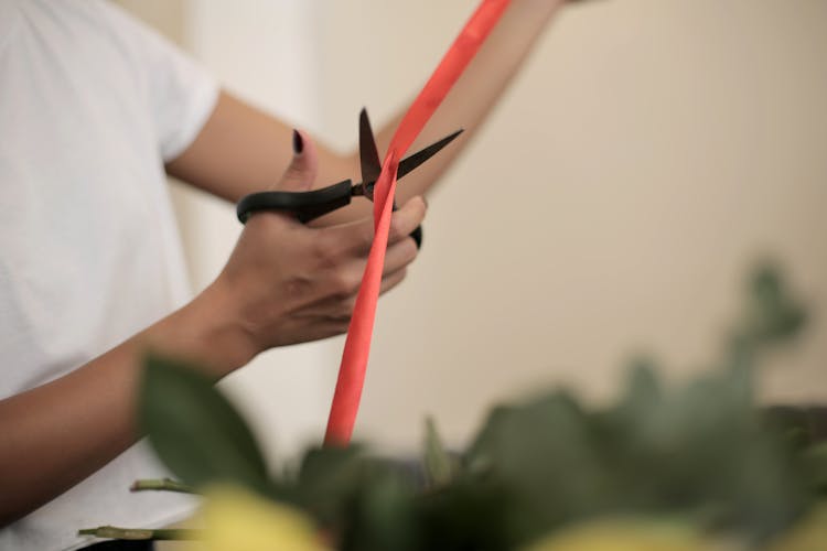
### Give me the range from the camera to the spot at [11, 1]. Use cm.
113.0

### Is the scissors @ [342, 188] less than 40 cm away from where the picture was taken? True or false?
False.

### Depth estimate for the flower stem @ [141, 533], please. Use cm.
62.3

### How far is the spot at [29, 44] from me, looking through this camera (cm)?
113.3

